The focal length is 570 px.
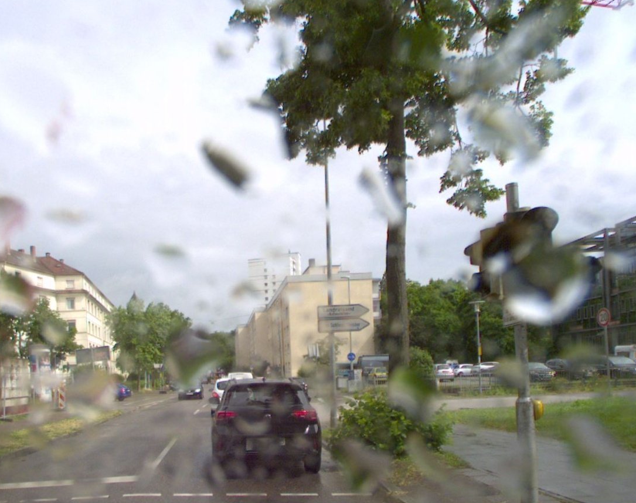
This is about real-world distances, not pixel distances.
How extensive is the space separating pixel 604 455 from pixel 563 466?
1.09 meters

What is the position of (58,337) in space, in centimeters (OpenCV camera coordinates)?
(-2268, 691, 4593)

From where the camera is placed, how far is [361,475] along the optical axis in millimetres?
8563

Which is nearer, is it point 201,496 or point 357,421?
point 201,496

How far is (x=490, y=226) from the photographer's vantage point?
21.3 ft

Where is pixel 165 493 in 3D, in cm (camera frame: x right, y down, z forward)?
(-200, 307, 678)

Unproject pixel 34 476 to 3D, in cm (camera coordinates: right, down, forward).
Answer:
(-483, 368, 848)

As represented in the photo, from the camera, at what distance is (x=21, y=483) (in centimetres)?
776

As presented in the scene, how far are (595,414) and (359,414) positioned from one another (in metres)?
7.16

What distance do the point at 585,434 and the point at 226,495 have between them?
6.76 metres

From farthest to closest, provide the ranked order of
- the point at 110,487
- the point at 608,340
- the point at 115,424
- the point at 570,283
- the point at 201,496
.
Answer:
the point at 608,340, the point at 115,424, the point at 201,496, the point at 110,487, the point at 570,283

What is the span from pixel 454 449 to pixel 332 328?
21.1 feet

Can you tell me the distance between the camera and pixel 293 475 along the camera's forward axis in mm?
8412

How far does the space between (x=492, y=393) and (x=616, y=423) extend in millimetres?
18454

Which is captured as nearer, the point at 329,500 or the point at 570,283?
the point at 570,283

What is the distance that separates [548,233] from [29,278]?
73.0 m

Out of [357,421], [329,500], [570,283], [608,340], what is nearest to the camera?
[570,283]

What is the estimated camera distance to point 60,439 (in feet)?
47.8

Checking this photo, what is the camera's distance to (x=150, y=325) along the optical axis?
61182 millimetres

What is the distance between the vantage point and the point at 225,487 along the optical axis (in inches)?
314

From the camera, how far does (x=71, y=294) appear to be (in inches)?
2868

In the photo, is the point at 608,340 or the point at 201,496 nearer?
the point at 201,496

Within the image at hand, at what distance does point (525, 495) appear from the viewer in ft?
18.7
